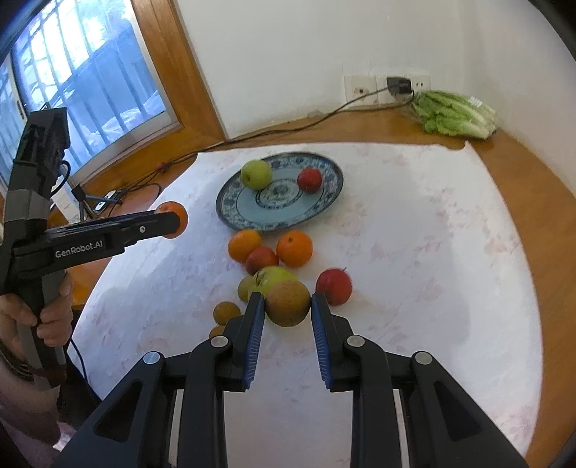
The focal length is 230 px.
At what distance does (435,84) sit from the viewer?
1.471 feet

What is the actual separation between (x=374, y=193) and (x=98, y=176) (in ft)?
2.588

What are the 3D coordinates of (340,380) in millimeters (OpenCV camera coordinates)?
(17, 49, 63)

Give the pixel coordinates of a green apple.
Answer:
(268, 279)

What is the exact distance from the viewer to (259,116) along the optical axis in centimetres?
52.3

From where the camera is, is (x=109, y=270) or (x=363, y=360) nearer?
(x=363, y=360)

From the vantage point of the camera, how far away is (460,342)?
0.430 ft

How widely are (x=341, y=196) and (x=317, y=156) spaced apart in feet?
0.294

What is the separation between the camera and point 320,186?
0.296 metres

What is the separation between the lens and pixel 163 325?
0.209 m

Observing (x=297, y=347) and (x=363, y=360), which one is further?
(x=297, y=347)

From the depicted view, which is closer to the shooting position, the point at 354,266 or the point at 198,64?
the point at 354,266

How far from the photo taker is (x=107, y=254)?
105 millimetres

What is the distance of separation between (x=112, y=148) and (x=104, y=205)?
22.8 cm

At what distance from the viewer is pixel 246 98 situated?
483 mm

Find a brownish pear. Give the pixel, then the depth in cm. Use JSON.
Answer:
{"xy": [288, 303], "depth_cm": 11.4}

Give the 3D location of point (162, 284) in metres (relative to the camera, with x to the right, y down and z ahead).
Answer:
(-0.160, 0.063, 0.251)

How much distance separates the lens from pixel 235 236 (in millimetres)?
234

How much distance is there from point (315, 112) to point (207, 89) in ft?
0.919
